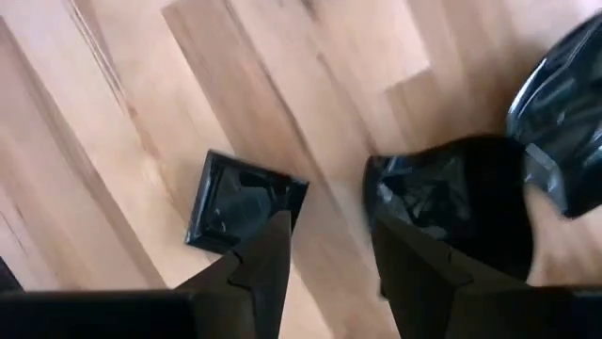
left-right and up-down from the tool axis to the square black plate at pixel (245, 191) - 4.7cm left, 2.2cm down
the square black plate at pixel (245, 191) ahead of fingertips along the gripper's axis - 7.3cm
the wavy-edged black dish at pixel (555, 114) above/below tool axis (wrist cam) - 2.7cm up
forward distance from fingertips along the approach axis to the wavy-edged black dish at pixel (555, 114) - 6.2cm
